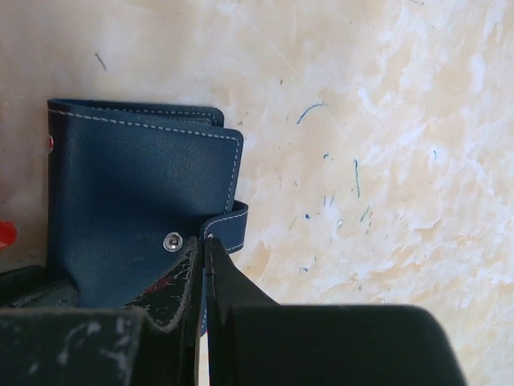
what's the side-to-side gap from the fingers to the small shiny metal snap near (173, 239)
Left 1.5cm.
